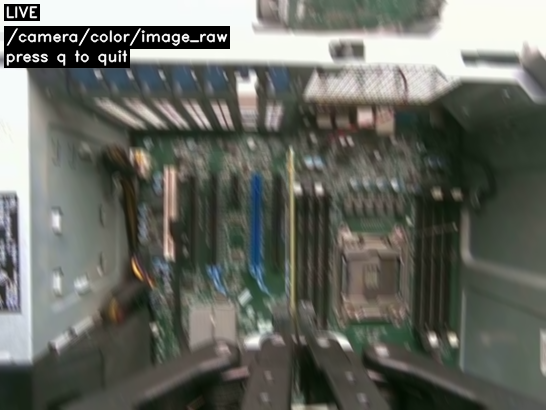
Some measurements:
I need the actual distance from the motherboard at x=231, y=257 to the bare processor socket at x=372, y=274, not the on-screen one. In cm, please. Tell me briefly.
14.2 centimeters or so.
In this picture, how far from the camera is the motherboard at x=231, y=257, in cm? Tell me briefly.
Looks like 33.2 centimeters.
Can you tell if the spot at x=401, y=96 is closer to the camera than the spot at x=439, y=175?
Yes
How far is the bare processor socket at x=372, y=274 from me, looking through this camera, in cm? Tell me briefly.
The depth is 33.5 centimeters.
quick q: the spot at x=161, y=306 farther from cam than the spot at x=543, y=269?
Yes
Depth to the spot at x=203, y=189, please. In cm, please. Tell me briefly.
It's 32.9 centimeters away.
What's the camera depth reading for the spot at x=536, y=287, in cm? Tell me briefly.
Maybe 24.8 centimeters.
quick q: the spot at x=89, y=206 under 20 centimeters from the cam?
No
